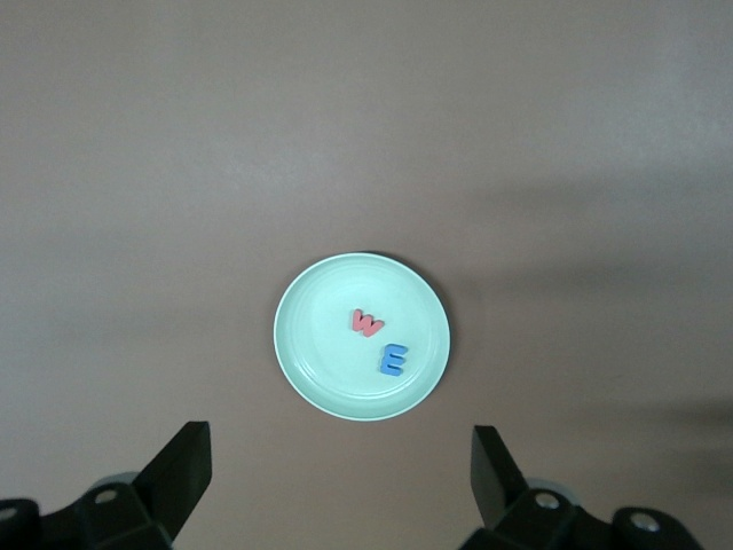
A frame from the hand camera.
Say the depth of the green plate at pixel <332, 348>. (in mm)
Roughly 529mm.
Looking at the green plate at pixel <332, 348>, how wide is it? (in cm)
Roughly 20.0cm.
